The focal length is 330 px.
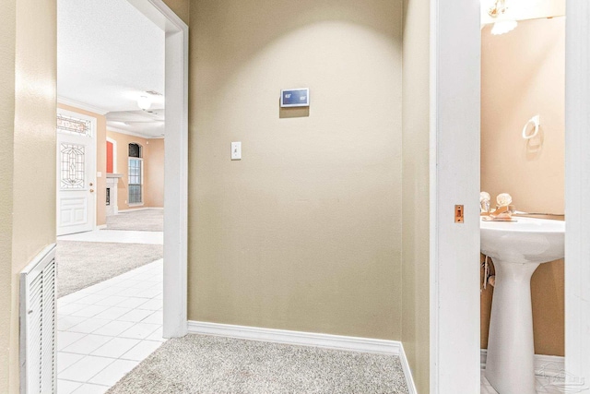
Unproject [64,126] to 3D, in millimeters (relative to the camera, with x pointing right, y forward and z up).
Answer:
(-4246, 6113, 1288)

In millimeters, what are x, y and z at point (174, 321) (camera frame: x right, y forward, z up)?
(-748, 2068, -774)

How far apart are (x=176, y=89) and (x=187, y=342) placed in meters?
1.53

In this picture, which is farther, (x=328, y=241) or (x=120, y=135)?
(x=120, y=135)

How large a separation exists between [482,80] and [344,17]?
33.2 inches

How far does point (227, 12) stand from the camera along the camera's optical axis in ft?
6.79

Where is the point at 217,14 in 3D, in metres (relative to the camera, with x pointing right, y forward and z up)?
(-0.49, 2.08, 1.14)

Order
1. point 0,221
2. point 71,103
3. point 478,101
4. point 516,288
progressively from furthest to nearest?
1. point 71,103
2. point 516,288
3. point 478,101
4. point 0,221

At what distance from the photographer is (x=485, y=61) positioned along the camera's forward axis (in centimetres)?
178

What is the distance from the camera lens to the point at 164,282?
2.08 meters

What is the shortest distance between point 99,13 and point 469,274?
3.66 meters

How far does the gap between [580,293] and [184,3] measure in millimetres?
2356

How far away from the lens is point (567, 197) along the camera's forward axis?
41 centimetres

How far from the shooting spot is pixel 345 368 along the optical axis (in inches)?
68.3

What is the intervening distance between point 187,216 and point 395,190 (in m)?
1.29

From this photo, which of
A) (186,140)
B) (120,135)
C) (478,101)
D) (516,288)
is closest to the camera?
(478,101)

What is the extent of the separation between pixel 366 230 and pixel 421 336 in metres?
0.70

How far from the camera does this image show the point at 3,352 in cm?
90

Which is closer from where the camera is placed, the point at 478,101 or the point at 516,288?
the point at 478,101

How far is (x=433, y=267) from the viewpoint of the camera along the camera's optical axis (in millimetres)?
1133

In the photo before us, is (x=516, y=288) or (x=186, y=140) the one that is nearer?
(x=516, y=288)

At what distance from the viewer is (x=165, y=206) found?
6.81 feet

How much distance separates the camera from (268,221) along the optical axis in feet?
6.68
